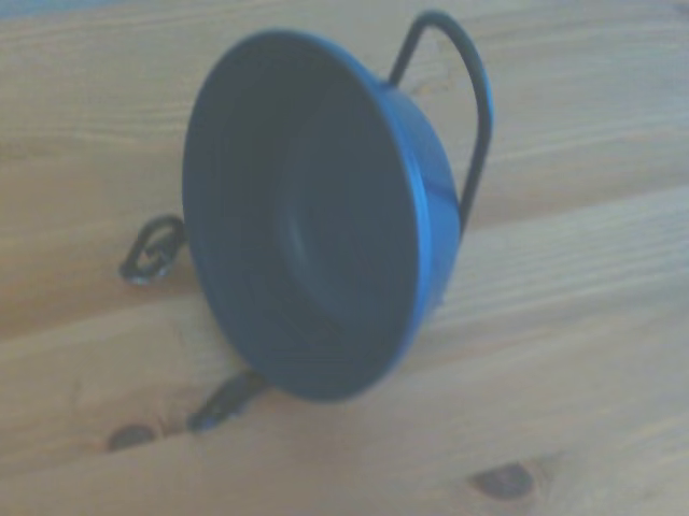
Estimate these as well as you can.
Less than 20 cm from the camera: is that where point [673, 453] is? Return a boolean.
false
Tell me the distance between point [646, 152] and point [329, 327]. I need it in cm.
20.6 cm
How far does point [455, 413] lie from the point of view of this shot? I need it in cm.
29.9 cm
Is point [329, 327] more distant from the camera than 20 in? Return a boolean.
false
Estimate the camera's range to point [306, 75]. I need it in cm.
27.0 cm
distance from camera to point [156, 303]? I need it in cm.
30.8 cm
